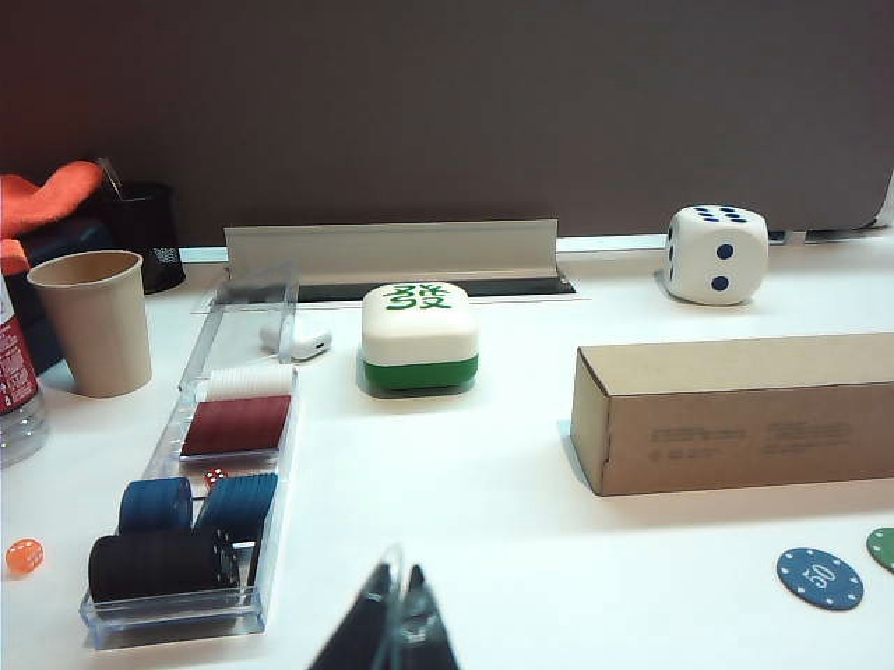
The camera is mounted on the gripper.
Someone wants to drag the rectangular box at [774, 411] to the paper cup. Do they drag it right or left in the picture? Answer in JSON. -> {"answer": "left"}
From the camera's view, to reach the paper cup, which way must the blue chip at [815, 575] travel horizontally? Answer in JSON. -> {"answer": "left"}
